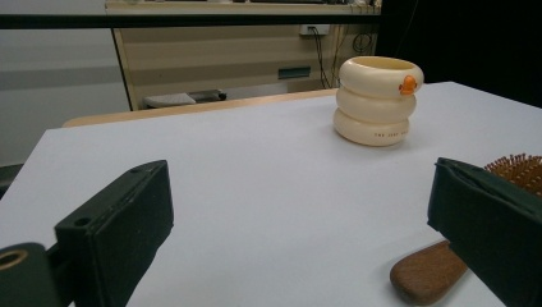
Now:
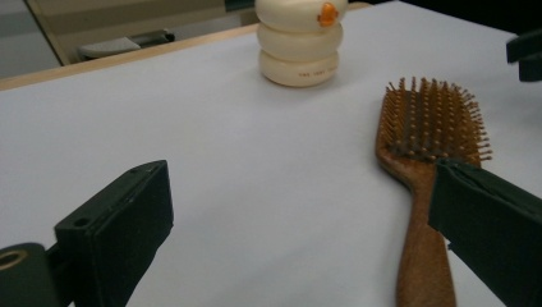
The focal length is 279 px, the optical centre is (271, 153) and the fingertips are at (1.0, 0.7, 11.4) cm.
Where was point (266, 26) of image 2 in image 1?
[347, 89]
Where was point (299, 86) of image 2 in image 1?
[371, 145]
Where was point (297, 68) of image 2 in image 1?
[371, 128]
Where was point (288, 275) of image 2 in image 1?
out of view
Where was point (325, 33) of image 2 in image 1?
[402, 101]
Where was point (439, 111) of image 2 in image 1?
[538, 179]
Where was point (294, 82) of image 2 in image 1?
[367, 141]
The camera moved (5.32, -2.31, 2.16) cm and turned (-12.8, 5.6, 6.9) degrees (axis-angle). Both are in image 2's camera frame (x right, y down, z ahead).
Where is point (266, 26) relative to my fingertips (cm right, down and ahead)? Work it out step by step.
Match in image 1: (347, 89)
Lens distortion: small
Without the rotation = (347, 89) rotated by (12.8, -5.6, -6.9) degrees = (311, 13)
Disparity in x = 311 - 266 = 45 px
Pixels from centre = 311 - 271 = 40 px
Depth = (focal length * move right - pixels from centre * move ahead) / disparity = (279 * 5.32 - 40 * 2.16) / 45 = (1484.28 - 86.4) / 45 = 1397.88 / 45 = 31.1 cm
Right of the camera = (x - centre x) * depth / focal length = (266 - 271) * 31.1 / 279 = -0.6 cm
Down from the camera = (y - centre y) * depth / focal length = (26 - 153) * 31.1 / 279 = -14.2 cm
Offset = (right, down, depth) - fingertips = (-0.6, -14.2, 31.1) - (1.0, 0.7, 11.4) = (-1.6, -14.9, 19.7) cm
Would closing now pinch that exact spot? no
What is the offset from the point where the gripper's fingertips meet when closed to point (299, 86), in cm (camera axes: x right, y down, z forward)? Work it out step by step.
Match in image 1: (371, 145)
Lens distortion: small
Without the rotation = (371, 145) rotated by (12.8, -5.6, -6.9) degrees = (339, 72)
Disparity in x = 339 - 299 = 40 px
Pixels from centre = 339 - 271 = 68 px
Depth = (focal length * move right - pixels from centre * move ahead) / disparity = (279 * 5.32 - 68 * 2.16) / 40 = (1484.28 - 146.88) / 40 = 1337.4 / 40 = 33.4 cm
Right of the camera = (x - centre x) * depth / focal length = (299 - 271) * 33.4 / 279 = 3.4 cm
Down from the camera = (y - centre y) * depth / focal length = (86 - 153) * 33.4 / 279 = -8.0 cm
Offset = (right, down, depth) - fingertips = (3.4, -8.0, 33.4) - (1.0, 0.7, 11.4) = (2.4, -8.7, 22.0) cm
Would closing now pinch that exact spot? no
